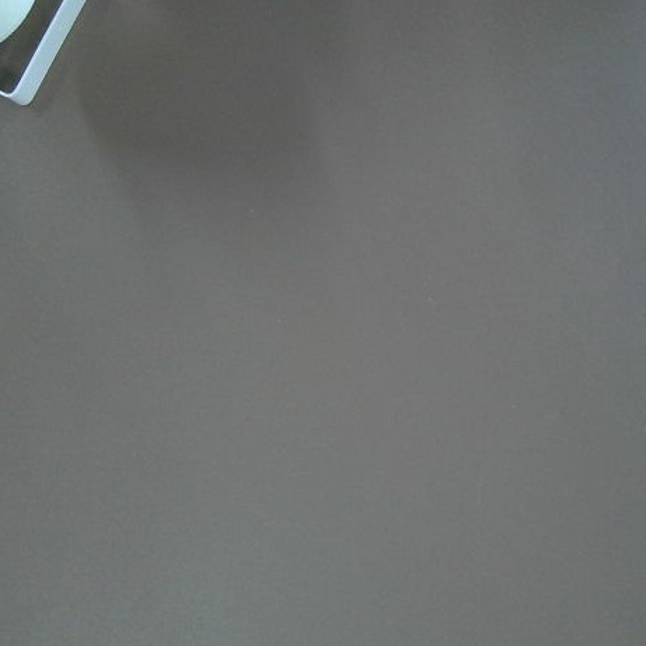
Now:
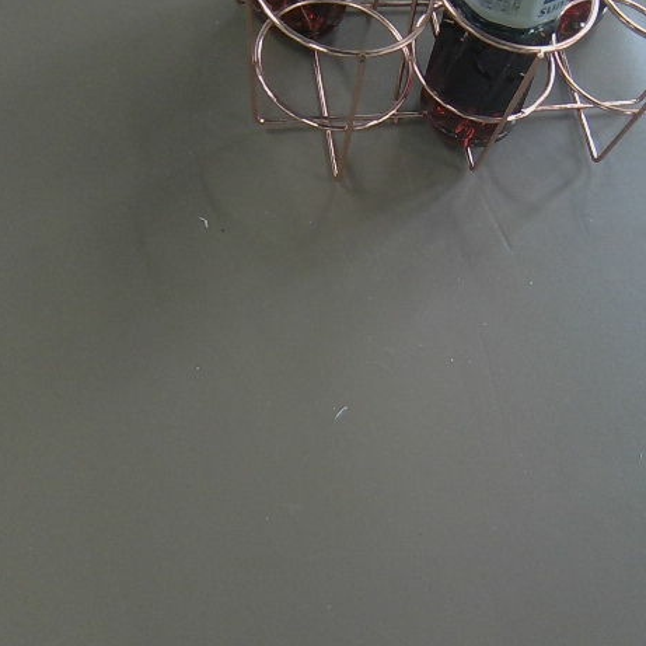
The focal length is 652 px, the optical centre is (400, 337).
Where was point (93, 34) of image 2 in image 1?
out of view
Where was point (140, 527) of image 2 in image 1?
[645, 141]
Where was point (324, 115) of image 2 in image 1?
out of view
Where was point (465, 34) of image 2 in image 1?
out of view
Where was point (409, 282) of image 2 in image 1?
out of view
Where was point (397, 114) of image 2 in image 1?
out of view
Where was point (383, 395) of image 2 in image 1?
out of view
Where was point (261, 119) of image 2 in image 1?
out of view
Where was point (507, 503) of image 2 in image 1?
out of view
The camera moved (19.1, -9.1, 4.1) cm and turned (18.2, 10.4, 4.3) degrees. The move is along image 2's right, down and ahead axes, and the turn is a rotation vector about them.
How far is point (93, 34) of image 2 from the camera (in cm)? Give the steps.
Match in image 1: out of view, so can't triangulate
Depth by eye: about 40.2 cm
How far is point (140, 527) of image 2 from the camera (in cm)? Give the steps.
Match in image 1: (645, 141)
Lens distortion: small
Without the rotation = (645, 141) rotated by (-18.2, -10.4, -4.3) degrees = (503, 346)
Parallax in x = 503 - 140 = 363 px
Pixels from centre = 503 - 400 = 103 px
Depth = (focal length * move right - pixels from centre * move ahead) / parallax = (652 * 19.1 - 103 * 4.1) / 363 = (12453.2 - 422.3) / 363 = 12030.9 / 363 = 33.1 cm
